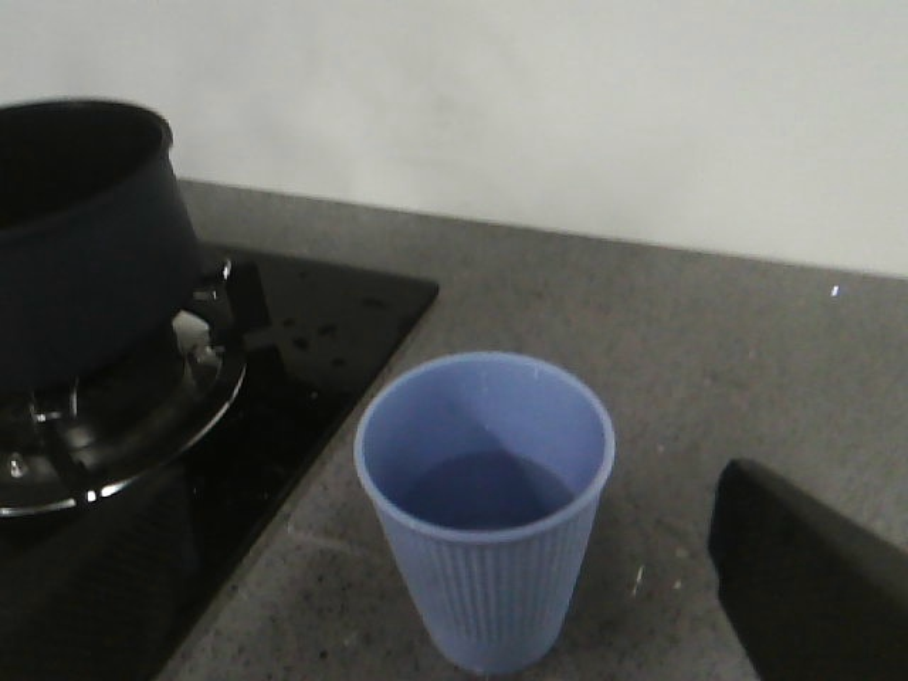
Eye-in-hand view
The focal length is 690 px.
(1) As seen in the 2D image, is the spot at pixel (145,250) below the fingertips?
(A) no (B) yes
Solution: A
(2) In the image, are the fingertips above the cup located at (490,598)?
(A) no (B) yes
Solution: B
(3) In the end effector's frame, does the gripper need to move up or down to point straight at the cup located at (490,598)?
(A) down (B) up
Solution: A
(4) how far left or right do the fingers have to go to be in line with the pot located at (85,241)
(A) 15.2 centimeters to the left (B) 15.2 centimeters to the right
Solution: A
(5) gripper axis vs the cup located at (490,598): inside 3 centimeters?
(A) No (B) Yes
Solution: A
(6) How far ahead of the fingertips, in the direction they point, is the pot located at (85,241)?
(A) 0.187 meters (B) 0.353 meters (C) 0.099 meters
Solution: A
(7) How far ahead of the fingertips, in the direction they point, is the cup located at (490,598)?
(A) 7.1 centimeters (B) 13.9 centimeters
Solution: A
